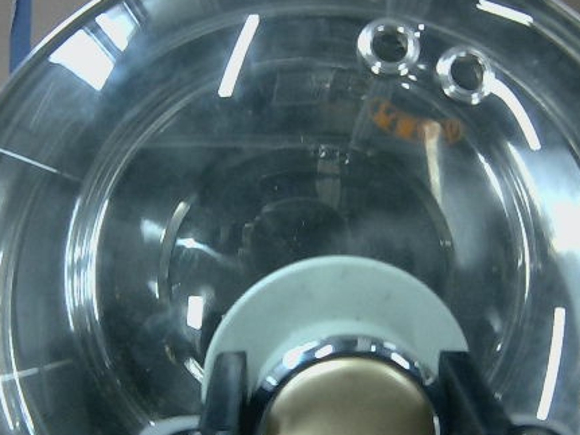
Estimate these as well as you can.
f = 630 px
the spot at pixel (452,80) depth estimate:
19.0 centimeters.
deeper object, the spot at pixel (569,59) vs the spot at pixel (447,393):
The spot at pixel (569,59).
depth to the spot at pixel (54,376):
20.5 centimeters.
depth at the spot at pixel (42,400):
20.4 centimeters.
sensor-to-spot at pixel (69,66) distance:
17.9 centimeters.
